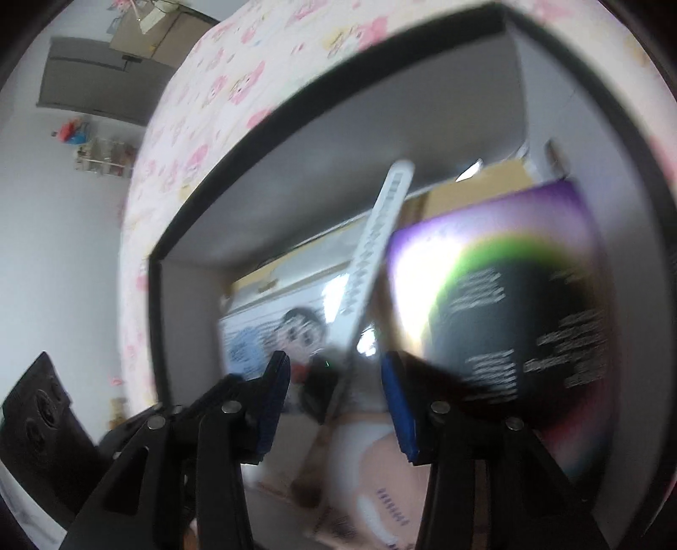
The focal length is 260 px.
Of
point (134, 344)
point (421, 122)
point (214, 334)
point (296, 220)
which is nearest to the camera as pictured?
point (421, 122)

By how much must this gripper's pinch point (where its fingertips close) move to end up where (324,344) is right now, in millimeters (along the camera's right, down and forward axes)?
(-7, -5, 14)

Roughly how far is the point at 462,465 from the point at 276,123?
136 mm

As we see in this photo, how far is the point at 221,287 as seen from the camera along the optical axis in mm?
245

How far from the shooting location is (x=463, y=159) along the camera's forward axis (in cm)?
12.5

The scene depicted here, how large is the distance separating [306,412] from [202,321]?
139 millimetres

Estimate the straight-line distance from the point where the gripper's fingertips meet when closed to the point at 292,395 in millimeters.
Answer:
54

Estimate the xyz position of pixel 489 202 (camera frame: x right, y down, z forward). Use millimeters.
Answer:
(67, -37, 95)

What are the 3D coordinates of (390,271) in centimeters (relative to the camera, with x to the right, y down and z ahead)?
(2.7, -0.8, 12.4)

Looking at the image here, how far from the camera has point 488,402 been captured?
0.090 metres

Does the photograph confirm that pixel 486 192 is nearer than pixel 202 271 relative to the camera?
Yes

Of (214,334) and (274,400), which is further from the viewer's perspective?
(214,334)

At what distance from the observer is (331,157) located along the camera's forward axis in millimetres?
121

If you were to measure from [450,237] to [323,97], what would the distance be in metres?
0.080

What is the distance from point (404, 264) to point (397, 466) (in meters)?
0.095

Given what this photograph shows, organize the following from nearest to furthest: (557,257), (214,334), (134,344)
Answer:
(557,257) < (214,334) < (134,344)

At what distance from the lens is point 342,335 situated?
0.446 ft

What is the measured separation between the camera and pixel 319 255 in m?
0.164

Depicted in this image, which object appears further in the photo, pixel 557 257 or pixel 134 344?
pixel 134 344

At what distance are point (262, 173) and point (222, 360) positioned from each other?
0.174 m

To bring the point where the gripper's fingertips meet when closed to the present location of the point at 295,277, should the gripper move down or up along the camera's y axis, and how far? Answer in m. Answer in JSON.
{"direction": "up", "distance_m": 0.043}

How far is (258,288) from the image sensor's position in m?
0.200

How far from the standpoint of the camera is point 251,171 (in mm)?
122

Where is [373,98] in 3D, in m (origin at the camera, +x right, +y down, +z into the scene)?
(0.015, -0.077, 0.085)

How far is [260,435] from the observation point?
0.220ft

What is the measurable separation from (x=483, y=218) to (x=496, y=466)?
9.4 centimetres

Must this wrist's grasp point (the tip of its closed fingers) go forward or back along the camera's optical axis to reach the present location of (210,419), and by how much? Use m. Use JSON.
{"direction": "back", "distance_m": 0.064}
